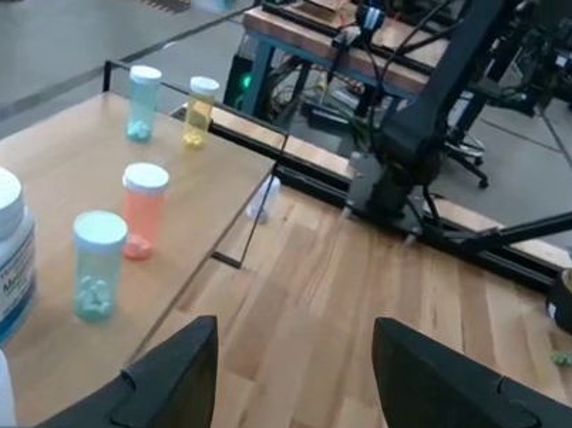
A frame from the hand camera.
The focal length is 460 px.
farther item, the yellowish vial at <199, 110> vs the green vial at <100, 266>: The yellowish vial.
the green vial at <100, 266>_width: 2.3 centimeters.
